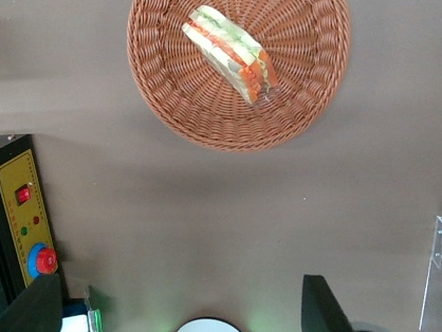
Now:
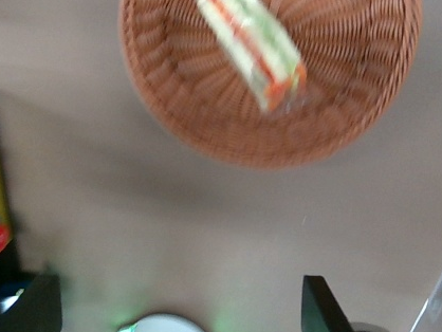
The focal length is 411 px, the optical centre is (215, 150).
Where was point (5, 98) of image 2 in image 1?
[45, 140]
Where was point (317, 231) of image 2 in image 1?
[318, 206]
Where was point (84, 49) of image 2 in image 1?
[102, 87]
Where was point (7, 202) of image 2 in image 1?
[52, 233]
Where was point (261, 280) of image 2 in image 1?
[281, 265]
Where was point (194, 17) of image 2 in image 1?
[183, 44]
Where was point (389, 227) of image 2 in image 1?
[377, 190]
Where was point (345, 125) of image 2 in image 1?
[313, 101]
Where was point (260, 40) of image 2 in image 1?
[231, 42]
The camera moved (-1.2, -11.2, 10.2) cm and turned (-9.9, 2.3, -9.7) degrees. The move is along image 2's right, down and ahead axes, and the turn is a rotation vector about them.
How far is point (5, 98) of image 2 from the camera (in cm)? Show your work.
In image 1: (45, 140)
Lens distortion: small
Without the rotation = (45, 140) rotated by (9.9, -2.3, 9.7) degrees = (31, 36)
Shift in y = 36 − 98 = -62 px
Pixels from centre = 36 − 150 = -114 px
Depth = (focal length × move down − pixels from centre × move ahead) / shift = (411 × (-11.2) − (-114) × 10.2) / (-62) = (-4603.2 − (-1162.8)) / (-62) = -3440.4 / (-62) = 55.5 cm
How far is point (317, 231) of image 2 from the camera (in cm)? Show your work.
In image 1: (318, 206)
Lens distortion: small
Without the rotation = (318, 206) rotated by (9.9, -2.3, 9.7) degrees = (295, 150)
Shift in y = 150 − 231 = -81 px
Pixels from centre = 150 − 150 = 0 px
Depth = (focal length × move down − pixels from centre × move ahead) / shift = (411 × (-11.2) − 0 × 10.2) / (-81) = (-4603.2 − 0) / (-81) = -4603.2 / (-81) = 56.8 cm
